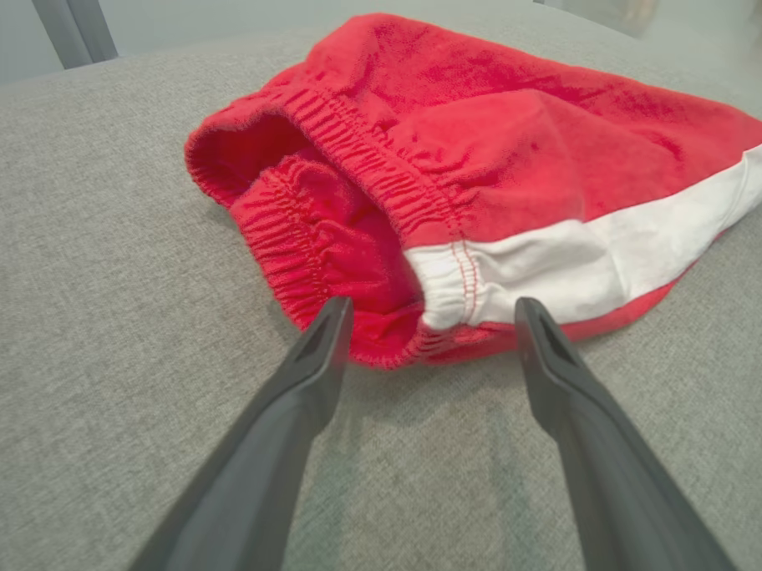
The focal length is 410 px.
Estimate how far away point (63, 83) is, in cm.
24.2
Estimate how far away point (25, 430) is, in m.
0.11
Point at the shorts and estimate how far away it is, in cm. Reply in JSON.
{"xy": [472, 151], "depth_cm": 12.3}
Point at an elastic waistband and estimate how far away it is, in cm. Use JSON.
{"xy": [353, 151], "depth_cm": 11.9}
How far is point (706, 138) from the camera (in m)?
0.22
